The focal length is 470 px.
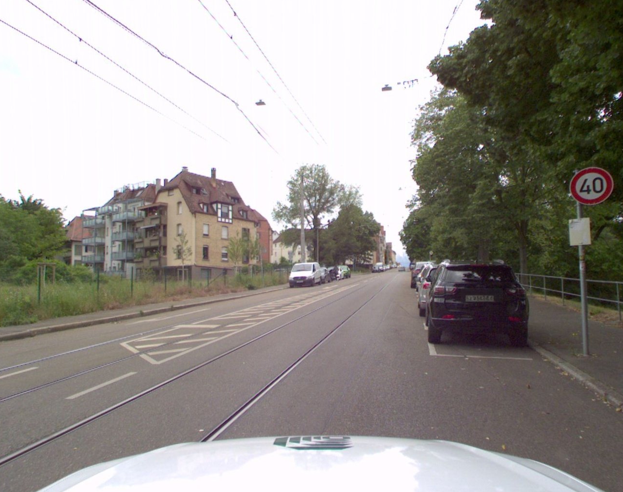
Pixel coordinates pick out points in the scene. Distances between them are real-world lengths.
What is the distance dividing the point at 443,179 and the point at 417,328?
16361mm

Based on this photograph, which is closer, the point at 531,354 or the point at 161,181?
the point at 531,354

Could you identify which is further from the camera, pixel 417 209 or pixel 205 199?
pixel 205 199

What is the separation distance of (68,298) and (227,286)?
1304 centimetres

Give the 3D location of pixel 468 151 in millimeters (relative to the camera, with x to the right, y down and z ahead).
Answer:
(7032, -4160, 21292)

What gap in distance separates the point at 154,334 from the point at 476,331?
23.2ft

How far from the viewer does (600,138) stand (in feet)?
30.9

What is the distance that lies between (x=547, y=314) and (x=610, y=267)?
82.2 ft

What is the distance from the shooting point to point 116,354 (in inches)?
330

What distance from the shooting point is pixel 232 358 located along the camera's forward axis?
25.5ft

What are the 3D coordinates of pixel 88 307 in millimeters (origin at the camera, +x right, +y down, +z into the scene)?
(-7570, 2077, 15787)

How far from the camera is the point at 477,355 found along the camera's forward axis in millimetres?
7784

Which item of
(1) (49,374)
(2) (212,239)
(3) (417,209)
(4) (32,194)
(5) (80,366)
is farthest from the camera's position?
(4) (32,194)

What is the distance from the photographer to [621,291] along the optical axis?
35.9ft

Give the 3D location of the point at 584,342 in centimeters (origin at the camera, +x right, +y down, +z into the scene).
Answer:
(474, 167, 821)

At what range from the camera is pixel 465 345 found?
28.9 feet

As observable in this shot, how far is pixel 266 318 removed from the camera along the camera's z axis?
44.7 feet

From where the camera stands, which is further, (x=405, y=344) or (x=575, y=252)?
(x=575, y=252)

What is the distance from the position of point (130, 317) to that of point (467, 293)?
1128cm

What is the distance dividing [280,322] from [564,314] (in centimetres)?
764

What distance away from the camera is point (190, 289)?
78.5ft

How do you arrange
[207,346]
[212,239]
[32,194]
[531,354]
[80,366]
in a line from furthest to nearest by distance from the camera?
[32,194] > [212,239] > [207,346] > [531,354] > [80,366]

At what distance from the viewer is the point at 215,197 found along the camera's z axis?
222 feet
